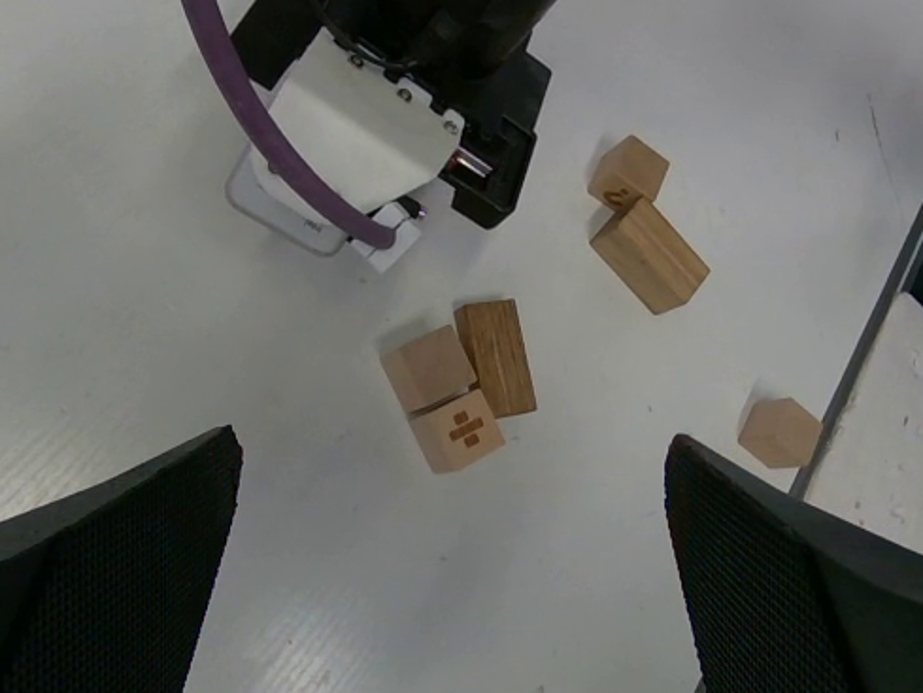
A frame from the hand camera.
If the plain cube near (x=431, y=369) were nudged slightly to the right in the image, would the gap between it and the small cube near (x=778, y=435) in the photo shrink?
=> Yes
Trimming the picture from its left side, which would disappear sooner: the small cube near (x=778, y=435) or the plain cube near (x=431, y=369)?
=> The plain cube
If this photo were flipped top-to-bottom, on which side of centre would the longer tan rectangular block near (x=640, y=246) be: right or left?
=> Right
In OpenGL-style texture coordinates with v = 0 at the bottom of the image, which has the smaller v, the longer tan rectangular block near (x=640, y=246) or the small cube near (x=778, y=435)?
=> The small cube
